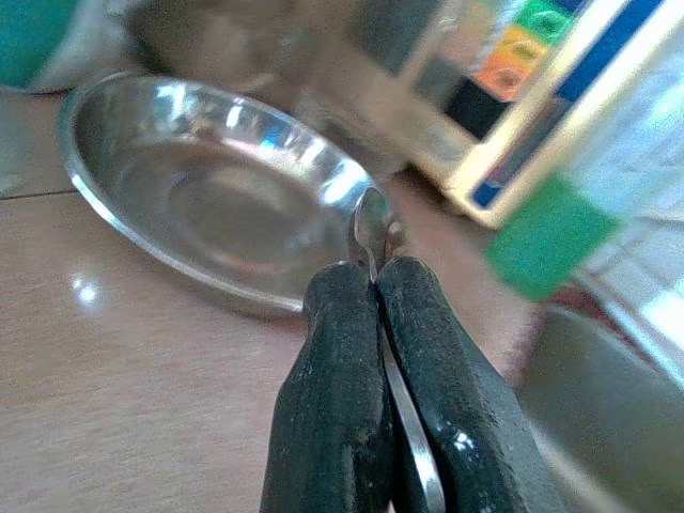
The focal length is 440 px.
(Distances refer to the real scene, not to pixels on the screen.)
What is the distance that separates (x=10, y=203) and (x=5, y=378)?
7.1cm

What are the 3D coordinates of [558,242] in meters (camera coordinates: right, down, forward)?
(0.149, -0.011, 0.298)

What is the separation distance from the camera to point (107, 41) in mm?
220

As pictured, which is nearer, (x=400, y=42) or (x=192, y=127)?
(x=192, y=127)

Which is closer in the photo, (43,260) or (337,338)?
(337,338)

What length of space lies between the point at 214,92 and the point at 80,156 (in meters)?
0.10

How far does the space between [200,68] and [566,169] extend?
245 millimetres

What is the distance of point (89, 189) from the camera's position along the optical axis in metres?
0.15

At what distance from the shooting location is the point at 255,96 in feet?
0.92

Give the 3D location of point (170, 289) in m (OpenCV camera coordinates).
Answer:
(-0.067, 0.012, 0.164)

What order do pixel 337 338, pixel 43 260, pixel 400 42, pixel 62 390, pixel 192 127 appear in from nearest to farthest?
1. pixel 337 338
2. pixel 62 390
3. pixel 43 260
4. pixel 192 127
5. pixel 400 42

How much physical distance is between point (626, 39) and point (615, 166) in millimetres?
73

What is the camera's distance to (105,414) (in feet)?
0.41

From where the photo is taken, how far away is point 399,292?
0.08 m

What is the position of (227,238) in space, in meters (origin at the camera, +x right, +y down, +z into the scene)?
(-0.060, -0.009, 0.218)

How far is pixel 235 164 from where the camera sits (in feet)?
0.84

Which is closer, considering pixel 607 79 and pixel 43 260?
pixel 43 260

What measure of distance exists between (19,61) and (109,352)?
145 mm

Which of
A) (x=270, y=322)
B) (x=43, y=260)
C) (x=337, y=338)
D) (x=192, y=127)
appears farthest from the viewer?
(x=192, y=127)

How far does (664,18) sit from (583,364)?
0.934ft

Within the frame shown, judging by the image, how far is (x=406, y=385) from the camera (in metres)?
0.06

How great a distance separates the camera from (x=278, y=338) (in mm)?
175

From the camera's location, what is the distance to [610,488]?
0.41m
